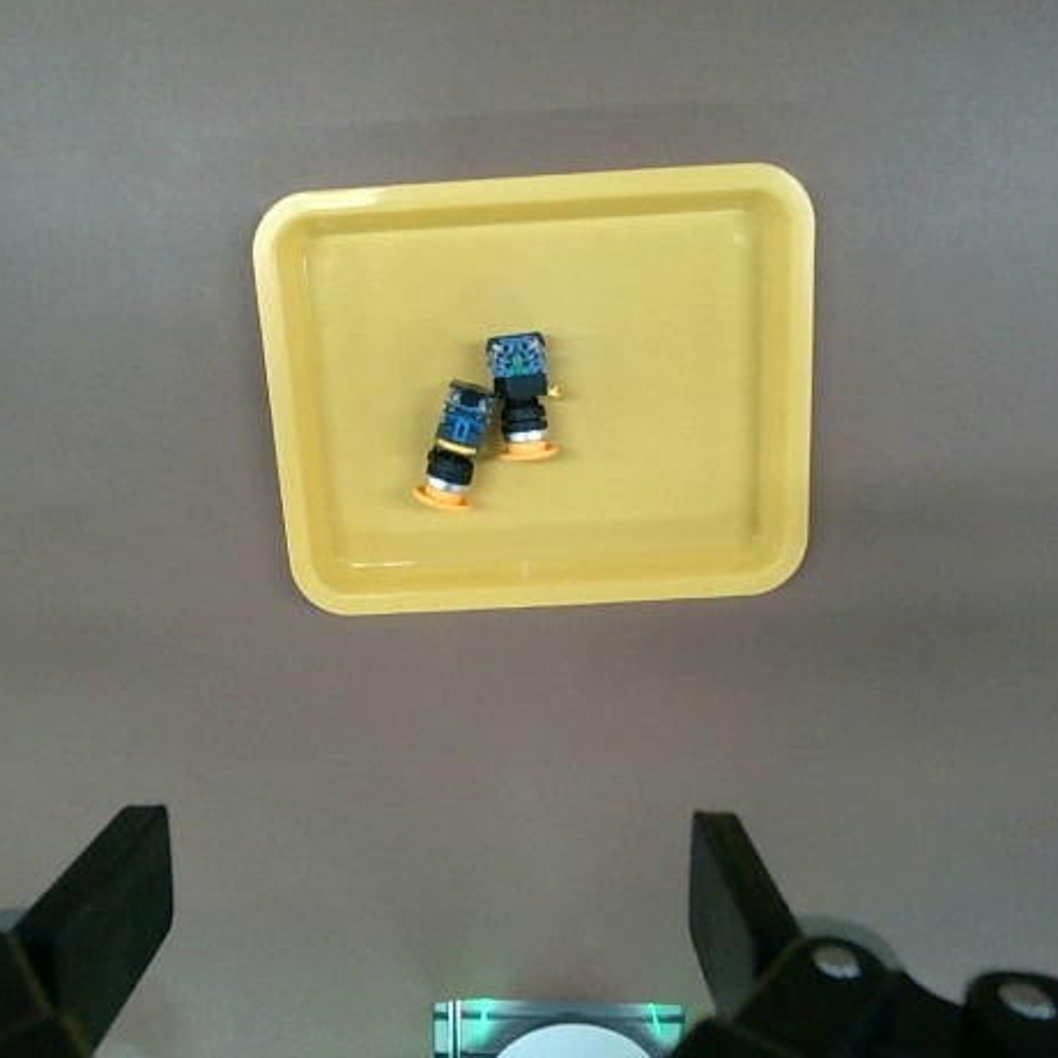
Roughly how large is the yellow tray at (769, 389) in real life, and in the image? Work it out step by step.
Actual span ≈ 33.5 cm
Opposite edges: (270, 405), (810, 376)
Span in pixels = √((810 - 270)² + (405 - 376)²) = 541 px
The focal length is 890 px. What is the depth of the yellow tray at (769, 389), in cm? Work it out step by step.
Depth = focal length × actual span / span in pixels = 890 × 33.5 / 541 = 55.1 cm
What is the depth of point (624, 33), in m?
0.524
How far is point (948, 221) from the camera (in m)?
0.544
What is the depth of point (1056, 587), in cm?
59.9
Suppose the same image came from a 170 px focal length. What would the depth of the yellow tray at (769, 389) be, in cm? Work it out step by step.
Depth = focal length × actual span / span in pixels = 170 × 33.5 / 541 = 10.5 cm
